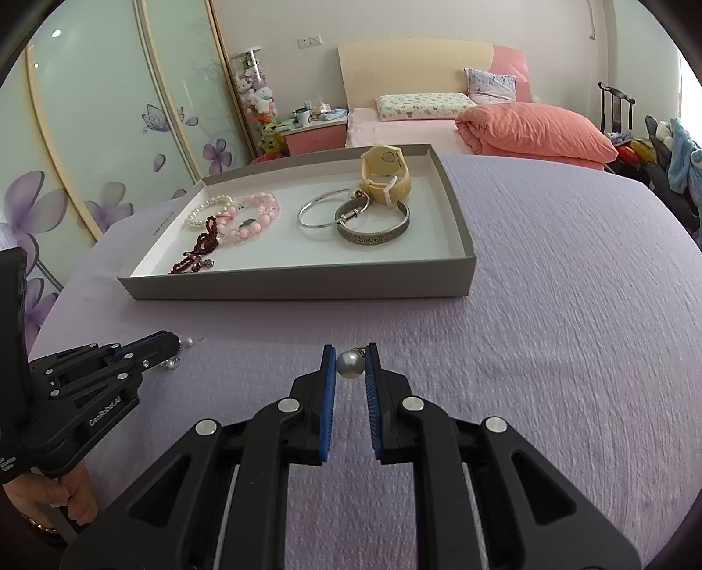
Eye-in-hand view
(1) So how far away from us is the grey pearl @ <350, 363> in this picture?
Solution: 11.5 centimetres
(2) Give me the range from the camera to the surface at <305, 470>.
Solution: 11.3 centimetres
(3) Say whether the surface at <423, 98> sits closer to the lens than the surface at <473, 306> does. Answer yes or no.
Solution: no
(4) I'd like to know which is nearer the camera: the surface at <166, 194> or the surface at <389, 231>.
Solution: the surface at <389, 231>
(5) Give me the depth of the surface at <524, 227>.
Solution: 20.7 centimetres
